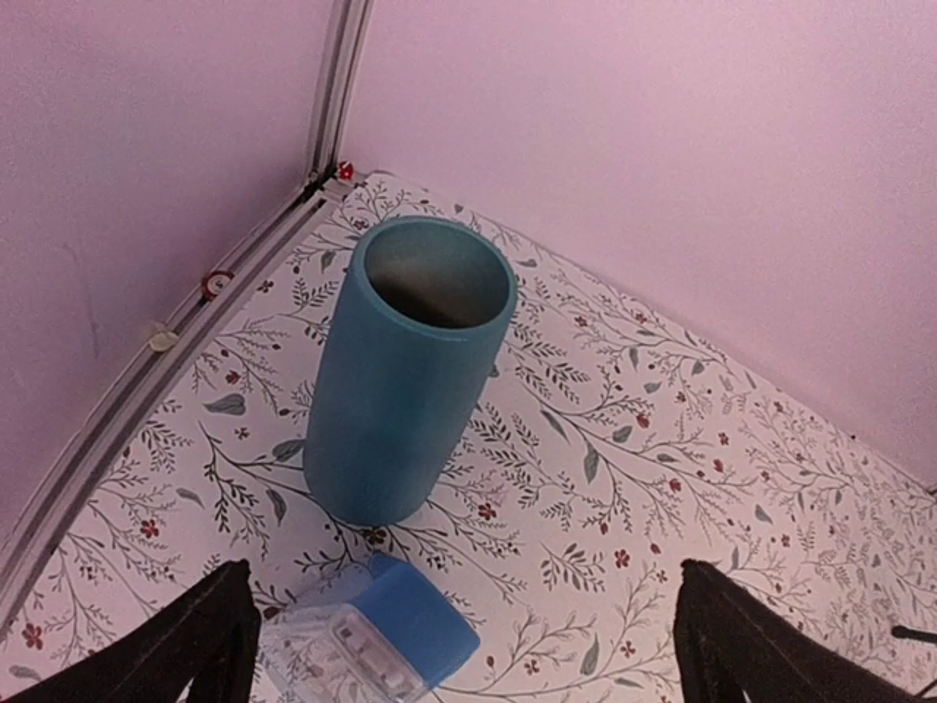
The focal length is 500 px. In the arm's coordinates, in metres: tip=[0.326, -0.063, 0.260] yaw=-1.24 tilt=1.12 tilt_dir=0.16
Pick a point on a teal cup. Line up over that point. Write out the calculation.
Teal cup: at (428, 299)
Where the gripper would land: (402, 620)
Error right in the image ≈ 0.006 m
Error up in the image ≈ 0.148 m
Image right, in the arm's axes = (cos(yaw), sin(yaw)) = (cos(-1.24), sin(-1.24)) = (0.325, -0.946)
Image up, in the arm's axes = (-sin(yaw), cos(yaw)) = (0.946, 0.325)
Move = error right × image right + error up × image up = 0.006 × (0.325, -0.946) + 0.148 × (0.946, 0.325) = (0.142, 0.042) m
Target = tip + move = (0.326, -0.063) + (0.142, 0.042) = (0.468, -0.021) m
Length of the move = √(0.142² + 0.042²) = 0.148 m
Lined up to begin with (within 0.02 m)? 0.148 ≥ 0.02, so no
